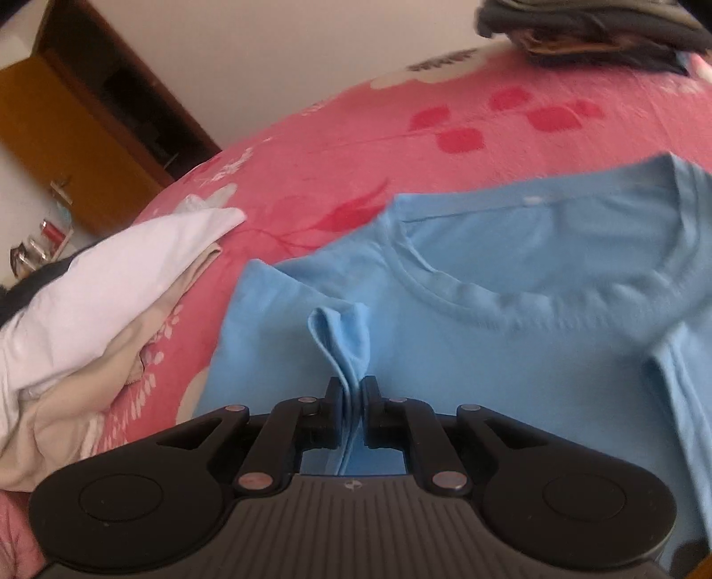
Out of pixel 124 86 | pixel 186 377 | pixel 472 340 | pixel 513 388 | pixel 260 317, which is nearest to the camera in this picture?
pixel 513 388

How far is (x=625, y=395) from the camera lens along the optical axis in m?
0.099

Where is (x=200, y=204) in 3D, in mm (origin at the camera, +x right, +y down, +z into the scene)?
(-237, -156, 460)

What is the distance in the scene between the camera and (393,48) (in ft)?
3.253

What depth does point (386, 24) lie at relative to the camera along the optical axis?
90.6 centimetres

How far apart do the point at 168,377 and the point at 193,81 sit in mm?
1695

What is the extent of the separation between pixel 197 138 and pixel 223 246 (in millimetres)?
1752

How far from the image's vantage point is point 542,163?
196 mm

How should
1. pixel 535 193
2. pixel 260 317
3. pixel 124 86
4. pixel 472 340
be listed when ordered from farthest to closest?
pixel 124 86
pixel 260 317
pixel 535 193
pixel 472 340

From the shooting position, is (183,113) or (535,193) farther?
(183,113)

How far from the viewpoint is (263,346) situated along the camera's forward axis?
20.7 centimetres

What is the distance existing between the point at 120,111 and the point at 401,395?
2.594 meters

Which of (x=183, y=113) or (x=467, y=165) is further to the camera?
(x=183, y=113)

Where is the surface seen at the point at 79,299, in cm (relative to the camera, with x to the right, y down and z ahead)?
(-29.5, -0.7, 26.9)

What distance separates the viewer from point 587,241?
14.6cm

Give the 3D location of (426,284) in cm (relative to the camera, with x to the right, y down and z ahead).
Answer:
(4.1, -1.2, 18.6)

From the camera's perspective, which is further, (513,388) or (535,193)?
(535,193)

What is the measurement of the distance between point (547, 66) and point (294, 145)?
0.359 meters

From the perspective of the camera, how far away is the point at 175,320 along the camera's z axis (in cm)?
32.6

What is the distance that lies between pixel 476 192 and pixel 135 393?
36.9cm

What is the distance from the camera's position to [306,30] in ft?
3.232

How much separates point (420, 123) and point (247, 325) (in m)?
0.263

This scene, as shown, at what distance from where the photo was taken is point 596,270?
5.33 inches
